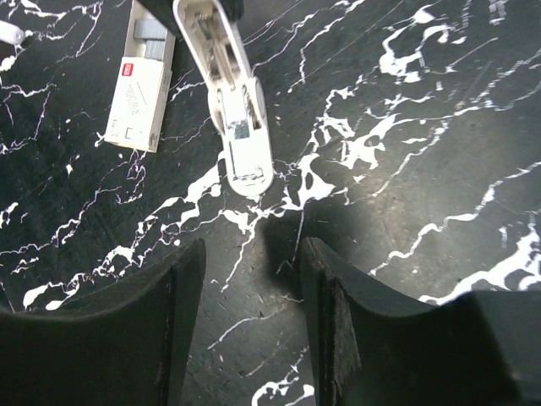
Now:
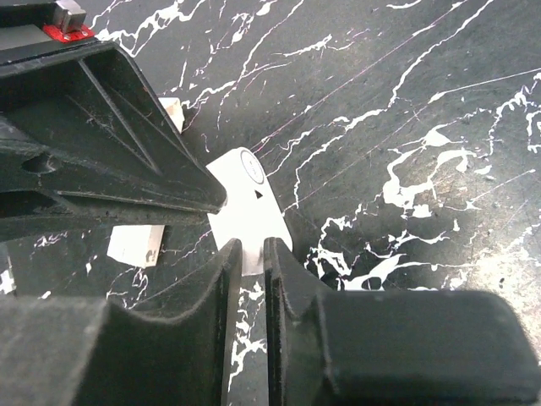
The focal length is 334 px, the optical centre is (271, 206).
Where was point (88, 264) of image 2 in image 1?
[68, 165]
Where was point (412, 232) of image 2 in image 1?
[404, 94]
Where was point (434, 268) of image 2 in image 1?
[422, 122]
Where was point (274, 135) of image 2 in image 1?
[278, 19]
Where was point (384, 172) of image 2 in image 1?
[380, 47]
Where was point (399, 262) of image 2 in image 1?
[395, 120]
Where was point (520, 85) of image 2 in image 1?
out of view
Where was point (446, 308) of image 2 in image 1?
on the gripper
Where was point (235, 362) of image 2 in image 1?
[247, 231]
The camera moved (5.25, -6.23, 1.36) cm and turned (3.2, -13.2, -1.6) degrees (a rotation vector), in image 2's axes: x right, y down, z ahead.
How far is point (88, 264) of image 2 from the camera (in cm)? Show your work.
Match in image 1: (68, 165)
Lens distortion: small
With the camera's turn undone = (68, 165) rotated by (-3.2, 13.2, 1.6) degrees = (163, 183)
Disparity in y = 183 - 264 = -81 px
Pixels from centre = 183 - 206 = -23 px
Depth = (focal length * move down - pixels from centre * move ahead) / disparity = (334 * (-6.23) - (-23) * 1.36) / (-81) = (-2080.82 - (-31.28)) / (-81) = -2049.54 / (-81) = 25.3 cm
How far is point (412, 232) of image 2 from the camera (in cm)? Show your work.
Match in image 1: (404, 94)
Lens distortion: small
With the camera's turn undone = (404, 94) rotated by (-3.2, 13.2, 1.6) degrees = (504, 106)
Disparity in y = 106 - 232 = -126 px
Pixels from centre = 106 - 206 = -100 px
Depth = (focal length * move down - pixels from centre * move ahead) / disparity = (334 * (-6.23) - (-100) * 1.36) / (-126) = (-2080.82 - (-136)) / (-126) = -1944.82 / (-126) = 15.4 cm
